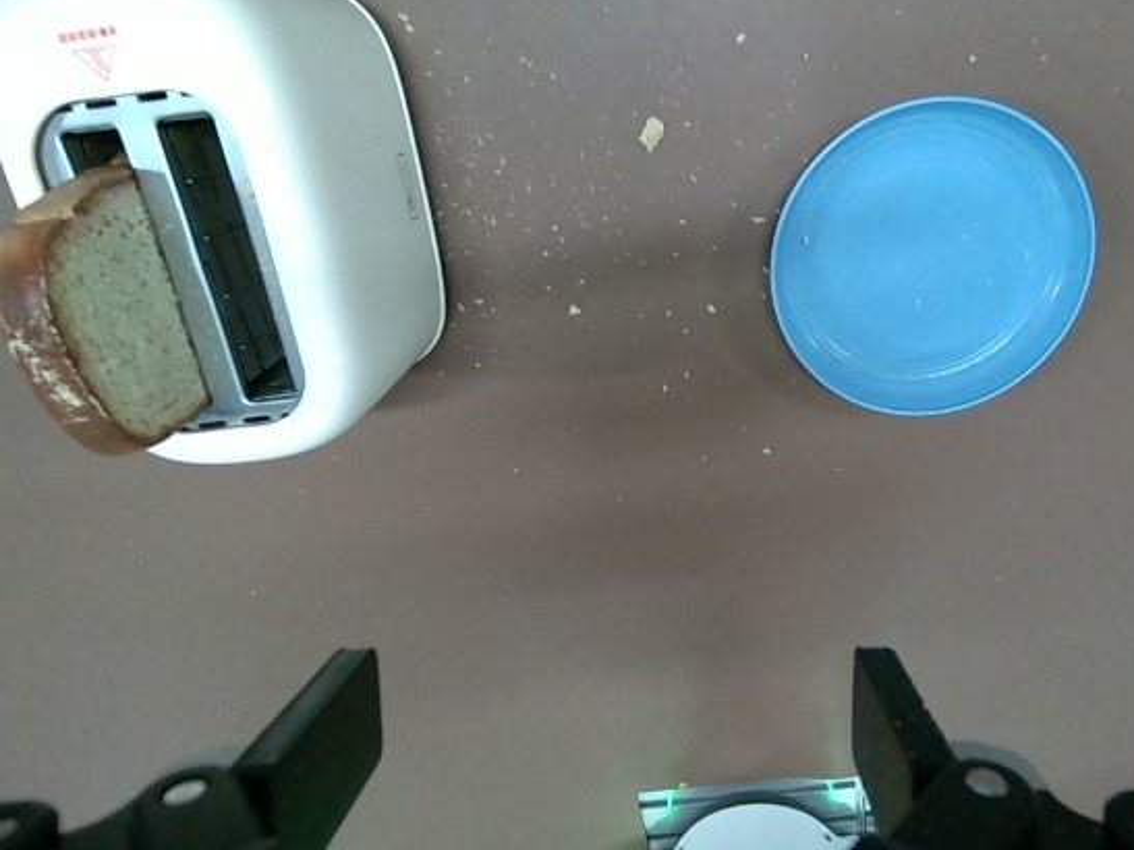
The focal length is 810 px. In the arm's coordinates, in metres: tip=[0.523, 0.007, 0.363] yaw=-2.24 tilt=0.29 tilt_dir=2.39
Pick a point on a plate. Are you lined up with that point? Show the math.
Plate: pixel (933, 260)
Where the gripper would land: (666, 246)
Error right in the picture ≈ 0.169 m
Error up in the picture ≈ -0.010 m
Picture right, in the arm's axes = (cos(yaw), sin(yaw)) = (cos(-2.24), sin(-2.24)) = (-0.620, -0.784)
Picture up, in the arm's axes = (-sin(yaw), cos(yaw)) = (0.784, -0.620)
Move = error right · picture right + error up · picture up = 0.169 · (-0.620, -0.784) + (-0.010) · (0.784, -0.620) = (-0.113, -0.126) m
Goal = tip + move = (0.523, 0.007) + (-0.113, -0.126) = (0.410, -0.119) m
Distance to move = √((-0.113)² + (-0.126)²) = 0.169 m
Lined up (within 0.02 m)? 0.169 ≥ 0.02, so no
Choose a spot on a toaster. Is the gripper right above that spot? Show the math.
Toaster: pixel (245, 88)
Where the gripper would land: (666, 246)
Error right in the picture ≈ -0.166 m
Error up in the picture ≈ 0.107 m
Picture right, in the arm's axes = (cos(yaw), sin(yaw)) = (cos(-2.24), sin(-2.24)) = (-0.620, -0.784)
Picture up, in the arm's axes = (-sin(yaw), cos(yaw)) = (0.784, -0.620)
Move = error right · picture right + error up · picture up = -0.166 · (-0.620, -0.784) + 0.107 · (0.784, -0.620) = (0.187, 0.064) m
Goal = tip + move = (0.523, 0.007) + (0.187, 0.064) = (0.710, 0.071) m
Distance to move = √(0.187² + 0.064²) = 0.198 m
Lined up (within 0.02 m)? 0.198 ≥ 0.02, so no
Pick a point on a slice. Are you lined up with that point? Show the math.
Slice: pixel (90, 305)
Where the gripper would land: (666, 246)
Error right in the picture ≈ -0.213 m
Error up in the picture ≈ 0.031 m (as if seen from straight overhead; perspective puts the point's pixel below the landing spot)
Picture right, in the arm's axes = (cos(yaw), sin(yaw)) = (cos(-2.24), sin(-2.24)) = (-0.620, -0.784)
Picture up, in the arm's axes = (-sin(yaw), cos(yaw)) = (0.784, -0.620)
Move = error right · picture right + error up · picture up = -0.213 · (-0.620, -0.784) + 0.031 · (0.784, -0.620) = (0.156, 0.148) m
Goal = tip + move = (0.523, 0.007) + (0.156, 0.148) = (0.679, 0.155) m
Distance to move = √(0.156² + 0.148²) = 0.215 m
Lined up (within 0.02 m)? 0.215 ≥ 0.02, so no
